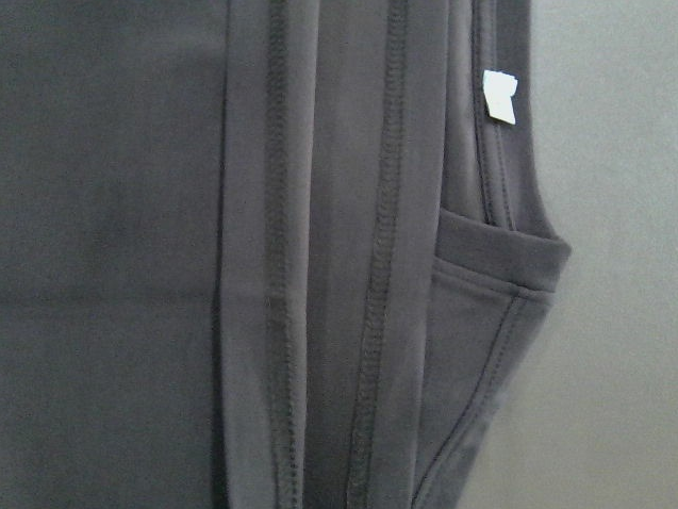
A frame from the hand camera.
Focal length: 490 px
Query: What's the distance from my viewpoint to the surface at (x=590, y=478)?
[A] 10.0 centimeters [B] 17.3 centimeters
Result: [B] 17.3 centimeters
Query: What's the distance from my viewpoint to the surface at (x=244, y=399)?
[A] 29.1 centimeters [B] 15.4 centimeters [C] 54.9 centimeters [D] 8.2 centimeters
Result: [B] 15.4 centimeters
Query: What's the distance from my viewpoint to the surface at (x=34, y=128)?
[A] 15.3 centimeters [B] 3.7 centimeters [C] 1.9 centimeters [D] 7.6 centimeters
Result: [A] 15.3 centimeters
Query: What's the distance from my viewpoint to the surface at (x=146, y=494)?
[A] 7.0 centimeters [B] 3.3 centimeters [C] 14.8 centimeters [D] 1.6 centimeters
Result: [C] 14.8 centimeters
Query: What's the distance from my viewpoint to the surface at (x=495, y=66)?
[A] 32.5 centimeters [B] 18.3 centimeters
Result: [B] 18.3 centimeters
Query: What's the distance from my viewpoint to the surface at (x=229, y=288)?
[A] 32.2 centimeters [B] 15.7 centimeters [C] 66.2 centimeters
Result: [B] 15.7 centimeters
